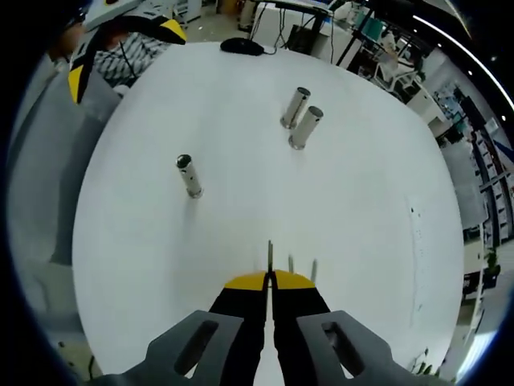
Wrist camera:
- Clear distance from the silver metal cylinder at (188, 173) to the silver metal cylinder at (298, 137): 13.0cm
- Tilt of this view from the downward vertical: 23 deg
